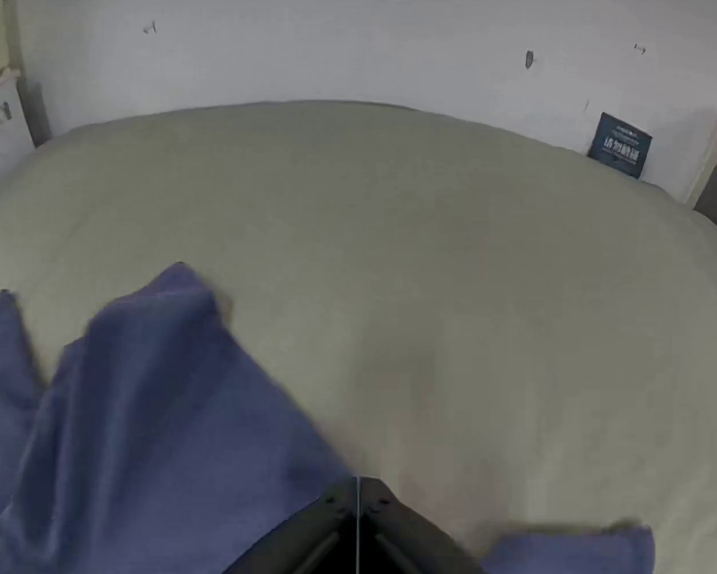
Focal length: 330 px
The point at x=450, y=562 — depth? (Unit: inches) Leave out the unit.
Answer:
2.1
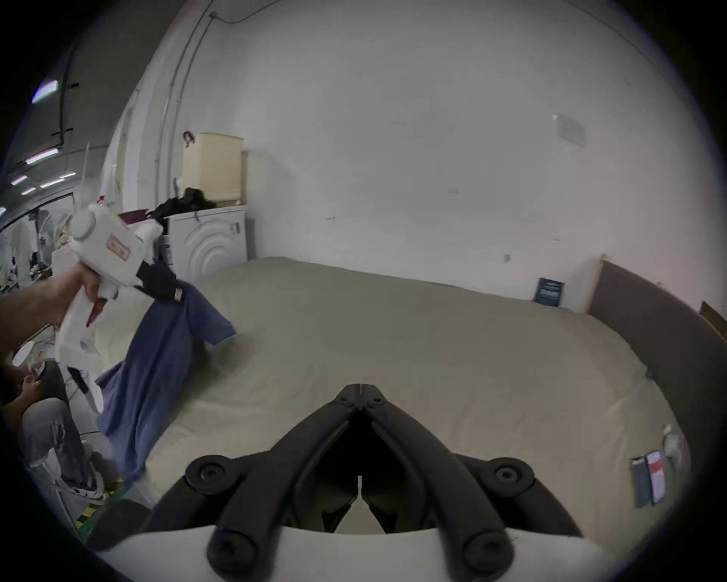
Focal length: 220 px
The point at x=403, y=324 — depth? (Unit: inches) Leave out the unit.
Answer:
26.1
